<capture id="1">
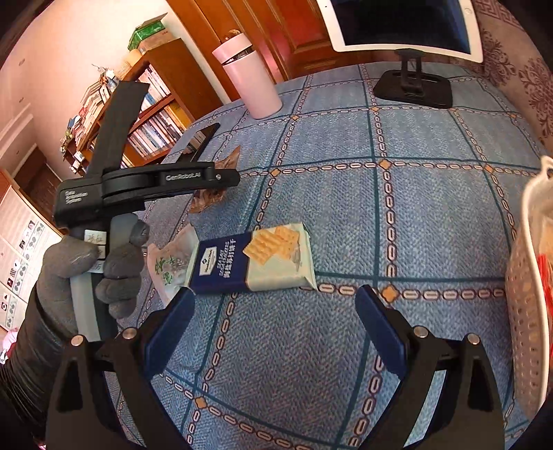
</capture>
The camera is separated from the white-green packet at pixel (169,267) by 20.1 cm.
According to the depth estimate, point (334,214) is 18.4 cm from the camera.
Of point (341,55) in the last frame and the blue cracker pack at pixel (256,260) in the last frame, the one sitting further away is point (341,55) in the last frame.
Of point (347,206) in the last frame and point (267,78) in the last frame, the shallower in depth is point (347,206) in the last frame.
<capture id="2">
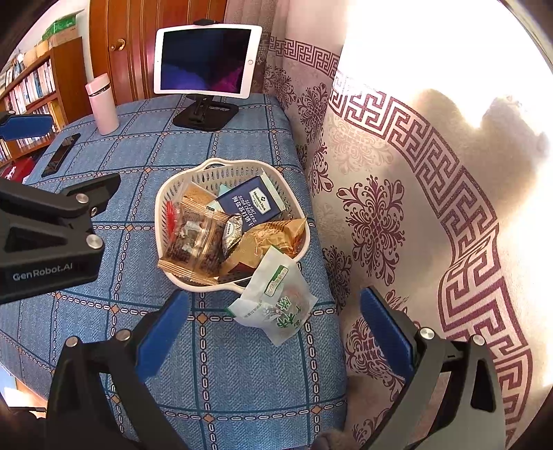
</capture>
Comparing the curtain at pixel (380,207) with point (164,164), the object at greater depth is point (164,164).
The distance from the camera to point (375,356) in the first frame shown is 10.9 cm.
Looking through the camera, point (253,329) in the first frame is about 15.5 cm away.
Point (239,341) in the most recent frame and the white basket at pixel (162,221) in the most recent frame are 16.5 cm apart.
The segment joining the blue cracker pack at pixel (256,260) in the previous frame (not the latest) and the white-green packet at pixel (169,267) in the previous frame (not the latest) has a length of 10.2 cm.
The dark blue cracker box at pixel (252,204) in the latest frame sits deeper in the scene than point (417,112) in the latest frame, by 10.0 cm.
